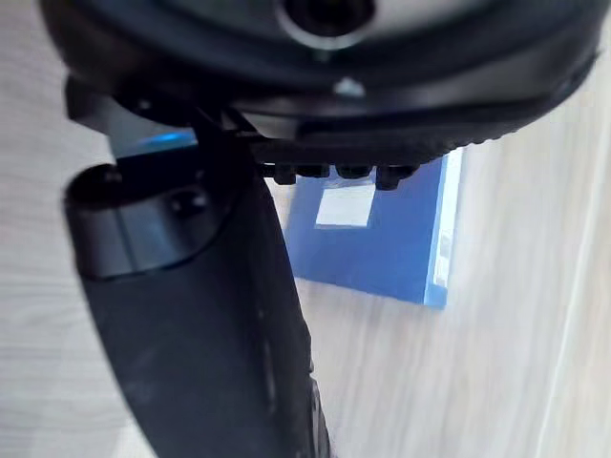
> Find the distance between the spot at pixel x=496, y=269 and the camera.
20 cm
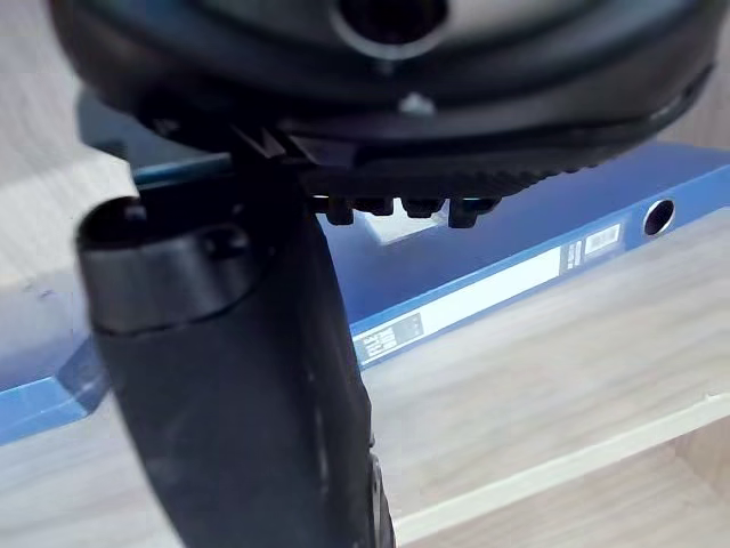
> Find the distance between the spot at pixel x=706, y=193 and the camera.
19 cm
